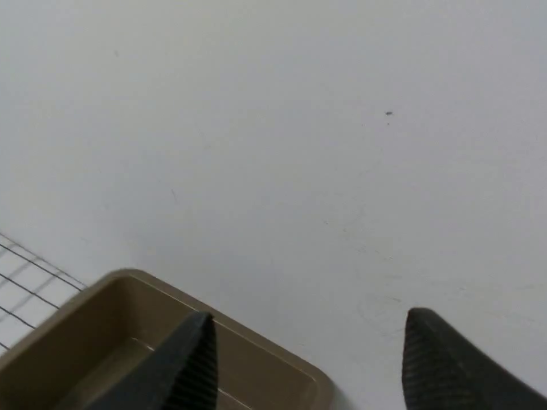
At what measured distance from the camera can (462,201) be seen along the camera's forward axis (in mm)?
335

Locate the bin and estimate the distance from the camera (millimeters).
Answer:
[32,347], 551 millimeters

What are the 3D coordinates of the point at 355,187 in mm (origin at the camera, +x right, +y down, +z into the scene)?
(60, -13, 379)

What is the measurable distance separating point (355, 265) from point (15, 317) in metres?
0.539

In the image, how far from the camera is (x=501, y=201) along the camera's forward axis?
0.321 metres

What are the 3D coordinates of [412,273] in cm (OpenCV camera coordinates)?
(10.6, 5.2, 39.0)

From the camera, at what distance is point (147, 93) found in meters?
0.459

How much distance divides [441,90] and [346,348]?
27.3cm

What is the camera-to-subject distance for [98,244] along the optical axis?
0.653 meters

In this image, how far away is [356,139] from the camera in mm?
353

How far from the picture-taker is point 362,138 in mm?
350

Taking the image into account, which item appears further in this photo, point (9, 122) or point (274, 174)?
point (9, 122)

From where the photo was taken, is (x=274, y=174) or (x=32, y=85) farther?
(x=32, y=85)

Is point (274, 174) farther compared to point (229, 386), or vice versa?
point (229, 386)

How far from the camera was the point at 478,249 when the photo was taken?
0.347 meters

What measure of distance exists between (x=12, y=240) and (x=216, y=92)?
0.574m

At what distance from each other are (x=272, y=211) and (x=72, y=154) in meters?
0.271

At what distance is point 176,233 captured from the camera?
21.44 inches
